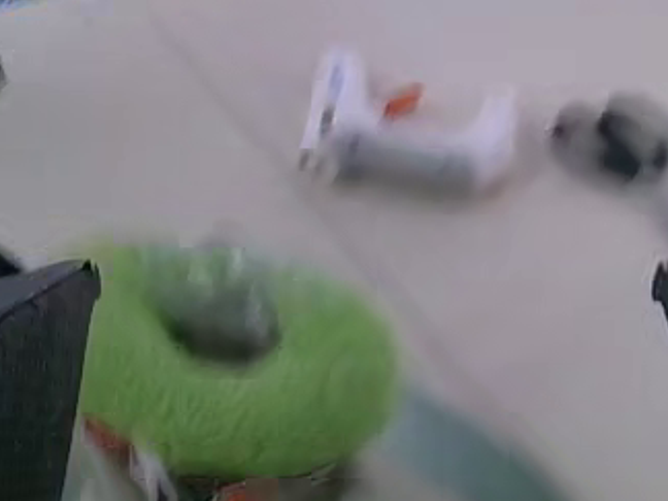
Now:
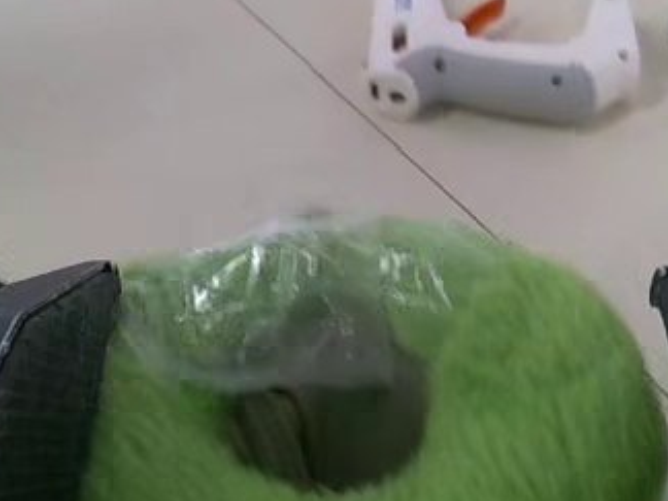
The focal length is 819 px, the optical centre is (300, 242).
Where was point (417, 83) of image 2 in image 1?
[336, 158]
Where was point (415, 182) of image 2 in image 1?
[327, 234]
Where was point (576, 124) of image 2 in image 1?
[458, 200]
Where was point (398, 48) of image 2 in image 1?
[325, 126]
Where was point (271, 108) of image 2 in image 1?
[222, 167]
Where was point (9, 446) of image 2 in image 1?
on the gripper
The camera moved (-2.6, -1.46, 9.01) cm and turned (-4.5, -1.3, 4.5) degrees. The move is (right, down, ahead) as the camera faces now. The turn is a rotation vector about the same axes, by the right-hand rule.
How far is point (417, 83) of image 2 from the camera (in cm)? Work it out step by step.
Match in image 1: (336, 158)
Lens distortion: small
Without the rotation = (336, 158) rotated by (4.5, 1.3, -4.5) degrees = (346, 89)
Disparity in x = 346 - 417 = -71 px
Pixels from centre = 346 - 300 = 46 px
Depth = (focal length · move right - pixels from centre · move ahead) / disparity = (819 · (-2.6) - 46 · 9.01) / (-71) = (-2129.4 - 414.46) / (-71) = -2543.86 / (-71) = 35.8 cm
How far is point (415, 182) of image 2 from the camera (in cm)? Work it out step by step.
Match in image 1: (327, 234)
Lens distortion: small
Without the rotation = (327, 234) rotated by (4.5, 1.3, -4.5) degrees = (343, 167)
Disparity in x = 343 - 415 = -72 px
Pixels from centre = 343 - 300 = 43 px
Depth = (focal length · move right - pixels from centre · move ahead) / disparity = (819 · (-2.6) - 43 · 9.01) / (-72) = (-2129.4 - 387.43) / (-72) = -2516.83 / (-72) = 35.0 cm
